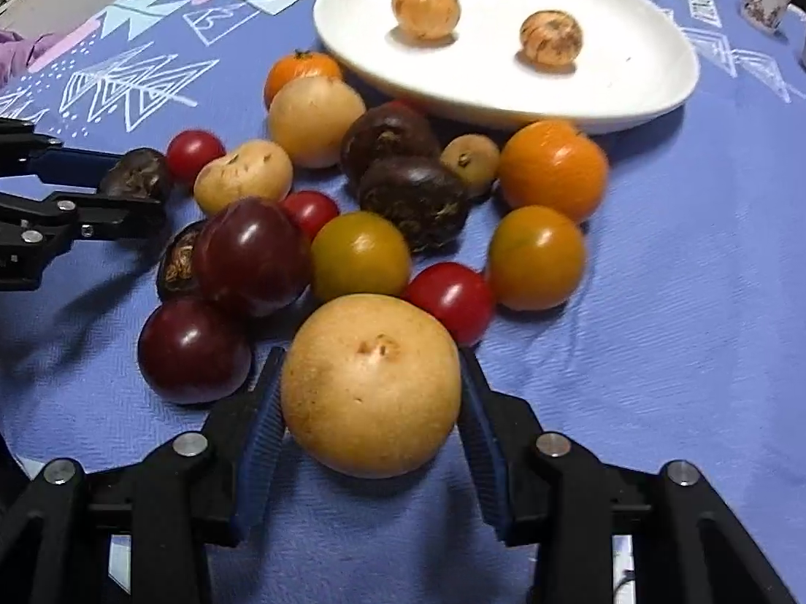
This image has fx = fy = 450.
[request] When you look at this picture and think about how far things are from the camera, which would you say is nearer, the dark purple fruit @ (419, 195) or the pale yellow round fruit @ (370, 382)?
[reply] The pale yellow round fruit.
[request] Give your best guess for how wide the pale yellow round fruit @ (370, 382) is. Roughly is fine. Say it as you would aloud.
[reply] Four centimetres.
